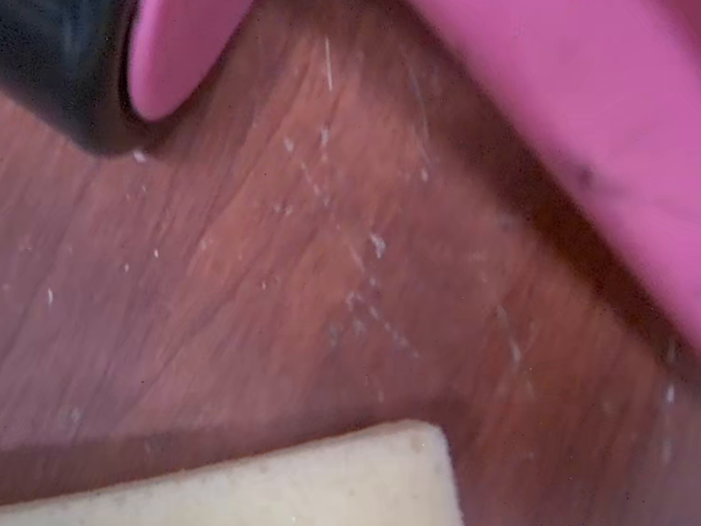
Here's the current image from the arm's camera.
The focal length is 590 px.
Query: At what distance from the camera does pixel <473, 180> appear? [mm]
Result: 136 millimetres from the camera.
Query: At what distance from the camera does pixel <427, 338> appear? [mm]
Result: 125 millimetres from the camera.
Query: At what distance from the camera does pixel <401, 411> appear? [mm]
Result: 120 millimetres from the camera.
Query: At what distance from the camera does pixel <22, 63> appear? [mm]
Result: 75 millimetres from the camera.
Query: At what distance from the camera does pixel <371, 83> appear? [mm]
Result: 135 millimetres from the camera.
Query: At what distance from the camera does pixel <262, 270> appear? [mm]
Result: 118 millimetres from the camera.
